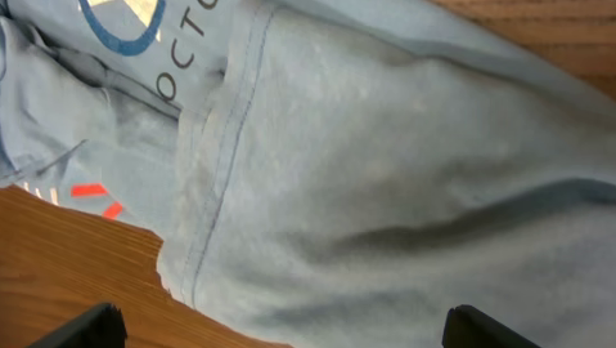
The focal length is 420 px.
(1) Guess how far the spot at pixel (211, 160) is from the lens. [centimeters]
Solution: Looks like 20.4 cm.
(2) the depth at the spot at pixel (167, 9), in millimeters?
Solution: The camera is 208 mm from the spot at pixel (167, 9).
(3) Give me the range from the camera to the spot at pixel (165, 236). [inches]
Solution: Somewhere near 9.2 in.
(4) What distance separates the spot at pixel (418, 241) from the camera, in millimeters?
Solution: The depth is 191 mm.
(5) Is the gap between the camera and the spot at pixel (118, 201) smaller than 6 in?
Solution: no
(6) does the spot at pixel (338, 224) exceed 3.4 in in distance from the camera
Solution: yes
